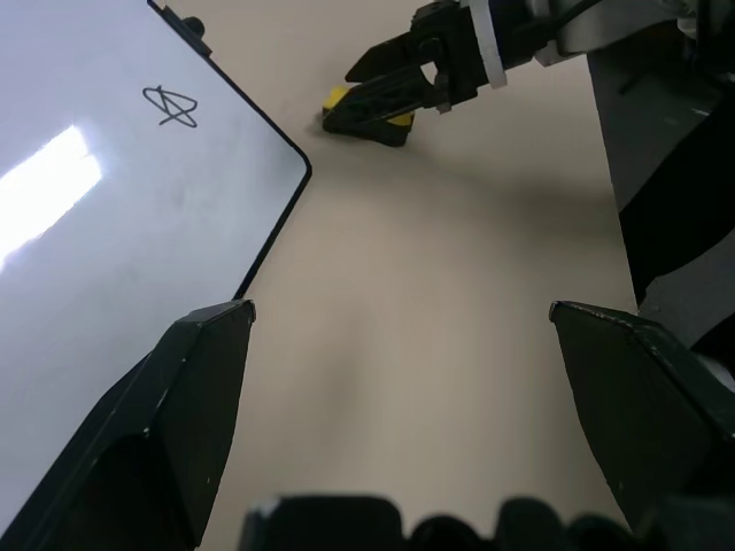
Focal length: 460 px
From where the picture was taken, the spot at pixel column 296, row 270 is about 25.2 cm away.
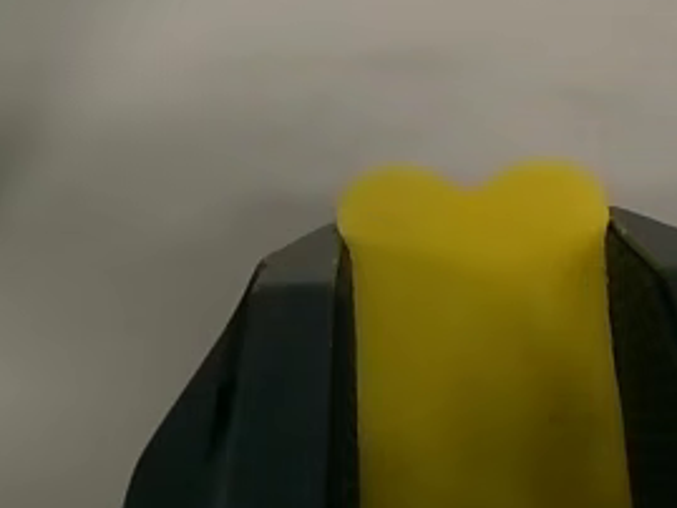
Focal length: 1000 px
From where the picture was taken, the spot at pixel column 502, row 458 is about 8.7 cm away.
